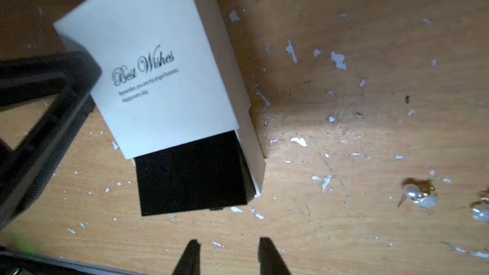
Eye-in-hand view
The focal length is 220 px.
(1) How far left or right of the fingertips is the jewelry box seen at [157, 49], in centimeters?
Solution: Left by 3.5 cm.
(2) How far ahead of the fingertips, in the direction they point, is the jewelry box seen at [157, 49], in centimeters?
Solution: 4.5 cm.
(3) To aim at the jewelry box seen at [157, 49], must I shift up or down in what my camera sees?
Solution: Up.
